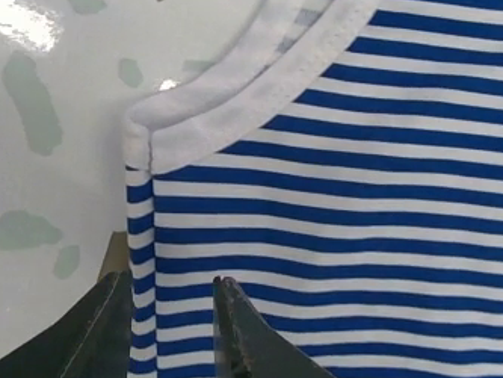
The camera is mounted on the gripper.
Query: Tell me if the striped cloth at pixel (420, 212) is further right than the fingers.
Result: yes
Query: From the camera, how far is the striped cloth at pixel (420, 212)? Use millimeters.
Result: about 203mm
